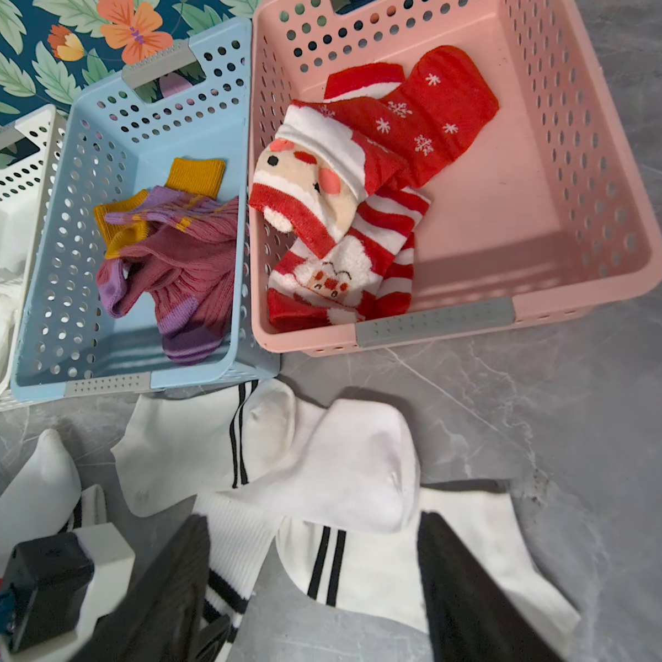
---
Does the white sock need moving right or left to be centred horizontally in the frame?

right

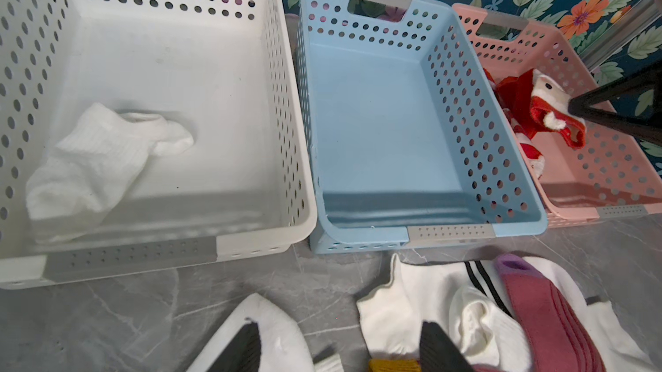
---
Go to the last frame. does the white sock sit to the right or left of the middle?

left

